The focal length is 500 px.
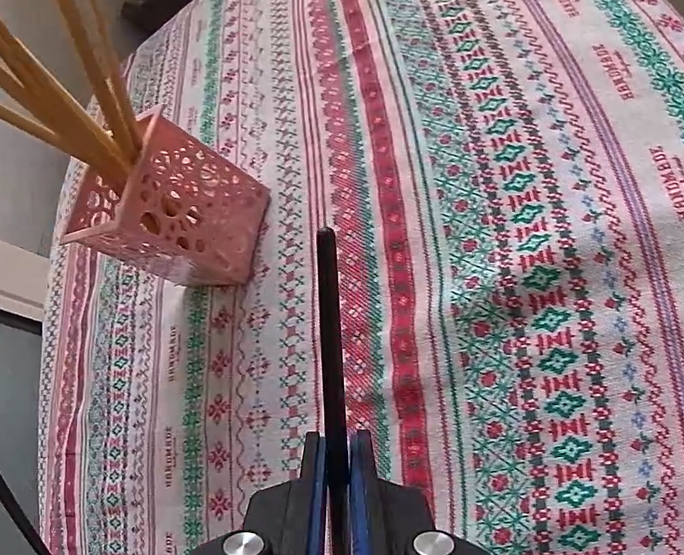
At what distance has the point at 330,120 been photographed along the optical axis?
0.317 meters

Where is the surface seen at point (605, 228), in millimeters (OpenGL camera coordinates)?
(109, 23, -187)

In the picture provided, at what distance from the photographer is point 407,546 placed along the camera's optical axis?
7.5cm

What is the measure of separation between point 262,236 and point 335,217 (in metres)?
0.056

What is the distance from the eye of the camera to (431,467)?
200mm

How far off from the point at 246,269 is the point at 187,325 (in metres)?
0.063

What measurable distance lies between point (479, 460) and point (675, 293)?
10.6 centimetres

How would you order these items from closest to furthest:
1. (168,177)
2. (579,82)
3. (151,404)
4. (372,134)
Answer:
(579,82), (168,177), (372,134), (151,404)

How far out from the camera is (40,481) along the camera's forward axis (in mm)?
383

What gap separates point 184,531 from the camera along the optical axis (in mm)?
266

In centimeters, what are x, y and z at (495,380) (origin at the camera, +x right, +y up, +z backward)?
(6.5, -4.2, -19.9)

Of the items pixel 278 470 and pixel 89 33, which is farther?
pixel 278 470

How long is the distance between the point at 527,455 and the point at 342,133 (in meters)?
0.218

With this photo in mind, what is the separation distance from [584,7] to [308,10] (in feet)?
0.744

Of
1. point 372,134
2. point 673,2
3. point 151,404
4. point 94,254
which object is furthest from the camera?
point 673,2

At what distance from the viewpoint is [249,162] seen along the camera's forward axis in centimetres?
35.1

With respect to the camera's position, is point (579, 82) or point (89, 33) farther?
point (579, 82)

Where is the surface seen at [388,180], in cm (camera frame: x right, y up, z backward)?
(2.6, 5.3, -27.1)

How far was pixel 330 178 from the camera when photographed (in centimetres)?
29.8

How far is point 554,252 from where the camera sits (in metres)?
0.196

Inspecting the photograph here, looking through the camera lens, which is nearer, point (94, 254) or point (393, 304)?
point (393, 304)

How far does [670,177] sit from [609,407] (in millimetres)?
102

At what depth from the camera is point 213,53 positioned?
1.455 ft
